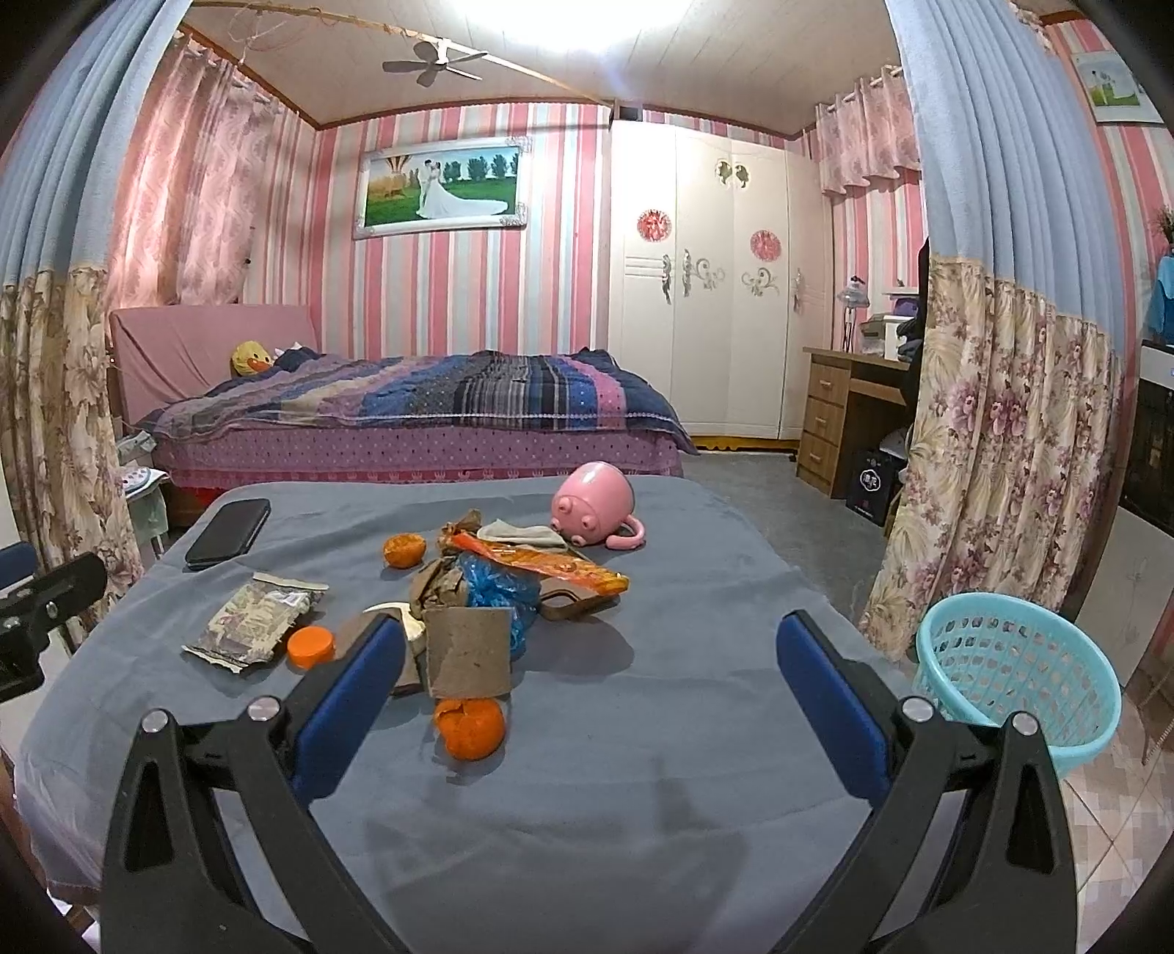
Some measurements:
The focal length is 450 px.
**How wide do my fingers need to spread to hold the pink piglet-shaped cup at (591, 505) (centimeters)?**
9 cm

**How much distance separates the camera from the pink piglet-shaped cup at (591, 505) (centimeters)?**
46 cm

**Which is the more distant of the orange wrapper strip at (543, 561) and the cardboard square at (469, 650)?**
the orange wrapper strip

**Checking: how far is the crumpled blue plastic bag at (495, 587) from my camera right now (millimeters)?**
325 mm

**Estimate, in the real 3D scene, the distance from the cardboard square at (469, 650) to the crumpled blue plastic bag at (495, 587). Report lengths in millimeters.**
84 mm

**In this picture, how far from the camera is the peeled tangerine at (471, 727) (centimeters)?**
22 cm

